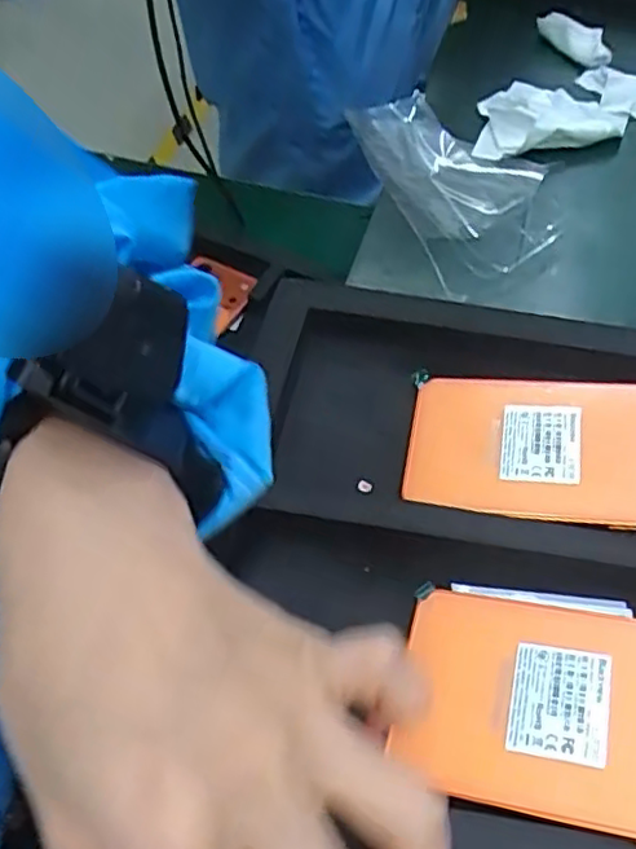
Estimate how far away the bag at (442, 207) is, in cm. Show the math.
Endpoints: (416, 90), (512, 286)
Physical span ≈ 14.3 cm
Span in pixels = √((512 - 416)² + (286 - 90)²) = 218 px
Focal length ≈ 740 px
Distance = focal length · physical span / span in pixels = 740 · 14.3 / 218 = 48.5 cm
